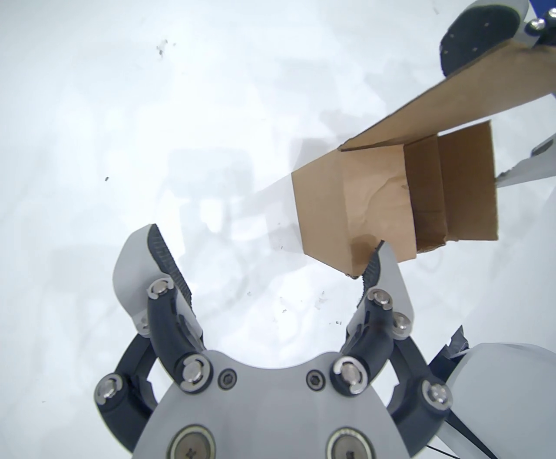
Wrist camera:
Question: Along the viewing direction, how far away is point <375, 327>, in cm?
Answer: 7.0cm

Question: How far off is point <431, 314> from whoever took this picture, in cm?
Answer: 25.8cm

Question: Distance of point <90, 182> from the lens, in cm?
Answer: 15.3cm

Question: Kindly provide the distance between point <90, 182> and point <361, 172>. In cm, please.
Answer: 19.4cm

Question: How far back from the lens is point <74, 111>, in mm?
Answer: 146mm

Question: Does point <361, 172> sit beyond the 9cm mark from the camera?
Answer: yep

